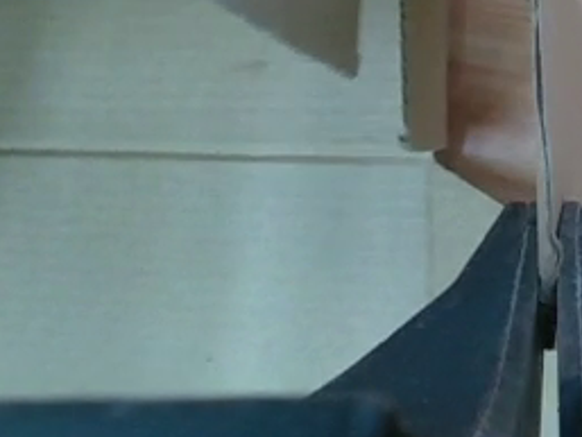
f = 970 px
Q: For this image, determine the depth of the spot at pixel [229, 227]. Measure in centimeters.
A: 24.7 cm
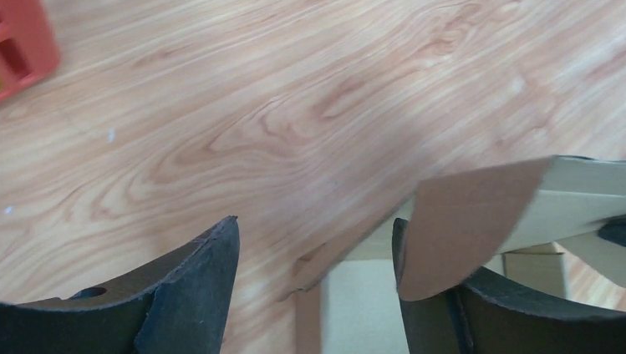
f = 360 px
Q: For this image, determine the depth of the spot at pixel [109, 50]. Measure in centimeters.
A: 22.5 cm
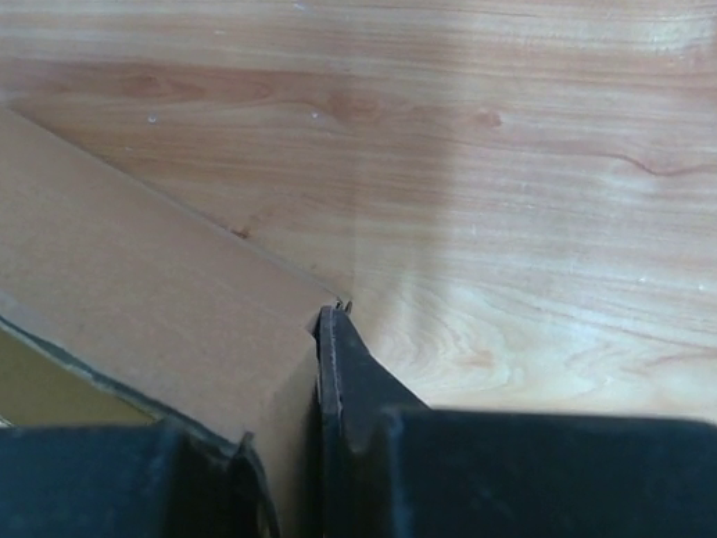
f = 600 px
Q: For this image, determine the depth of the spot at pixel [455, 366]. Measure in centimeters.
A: 23.6 cm
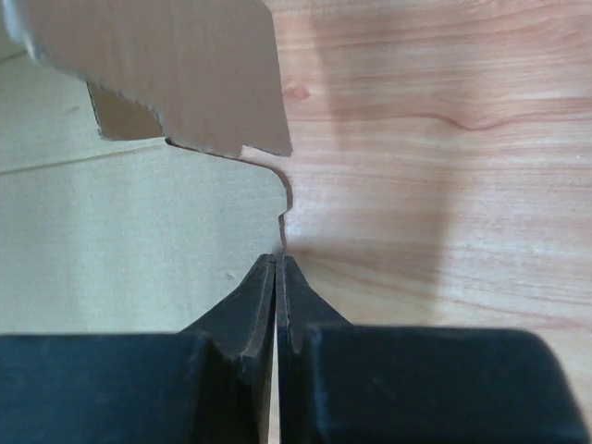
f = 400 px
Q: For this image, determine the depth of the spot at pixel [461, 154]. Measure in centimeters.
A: 13.0 cm
